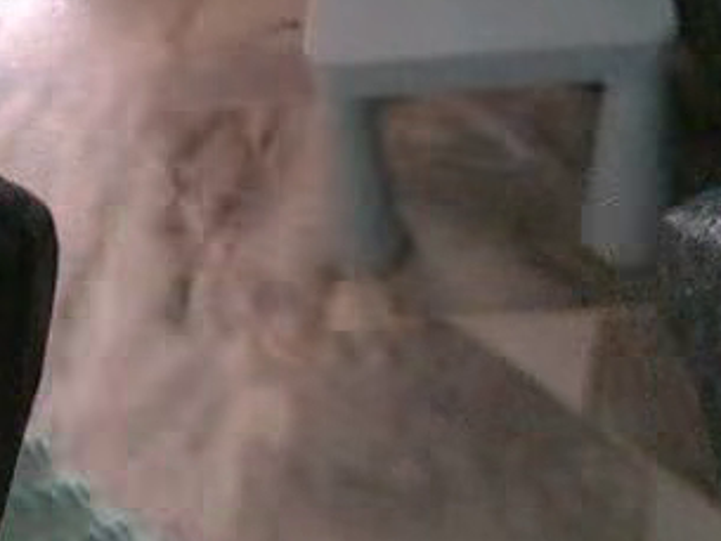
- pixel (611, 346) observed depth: 93 cm.
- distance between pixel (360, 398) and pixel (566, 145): 37 cm.
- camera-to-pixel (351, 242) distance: 98 cm.
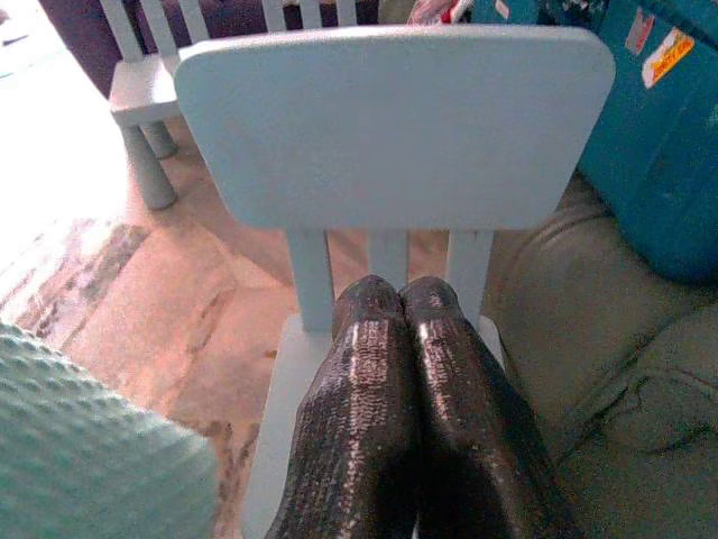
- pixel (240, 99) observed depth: 39 cm.
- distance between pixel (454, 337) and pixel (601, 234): 46 cm.
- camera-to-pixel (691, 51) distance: 34 cm.
